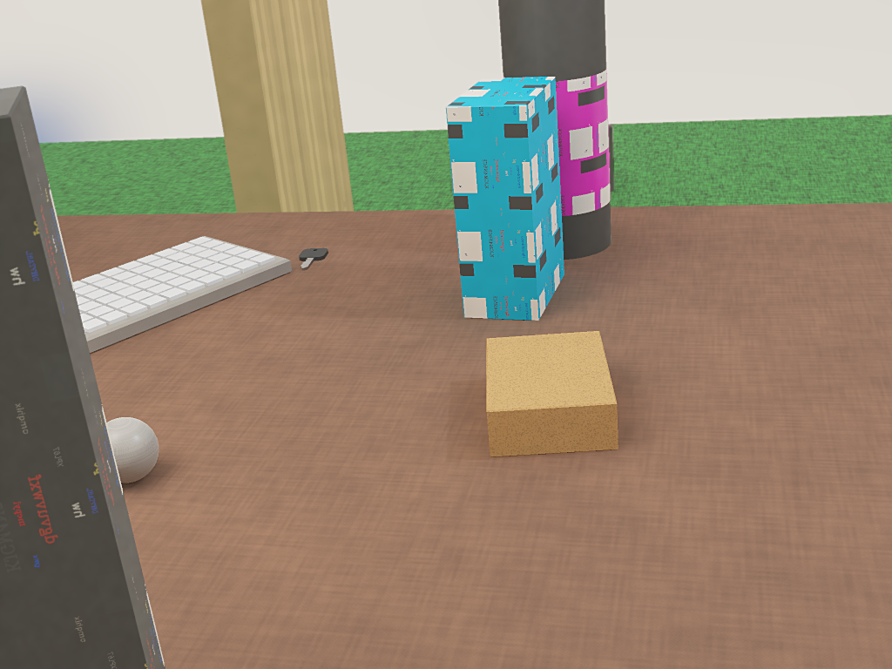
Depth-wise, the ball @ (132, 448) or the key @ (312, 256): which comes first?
ball
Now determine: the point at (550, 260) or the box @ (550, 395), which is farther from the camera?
point at (550, 260)
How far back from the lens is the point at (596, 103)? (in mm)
918
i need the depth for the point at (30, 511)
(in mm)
380
